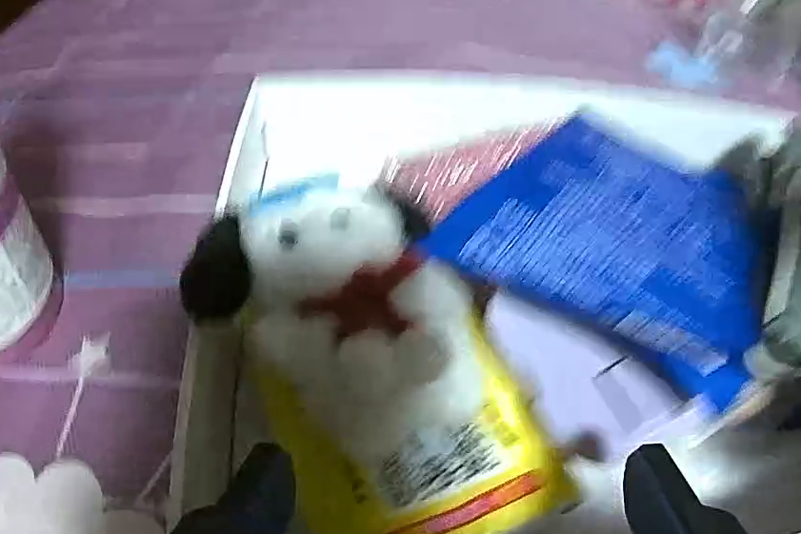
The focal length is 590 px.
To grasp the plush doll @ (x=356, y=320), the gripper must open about 0.077m.
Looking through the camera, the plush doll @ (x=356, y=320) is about 0.123m away.
